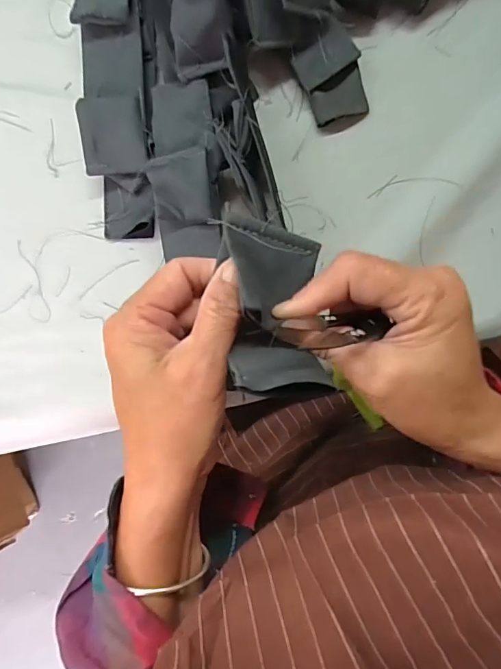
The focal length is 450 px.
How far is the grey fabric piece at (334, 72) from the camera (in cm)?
33.5
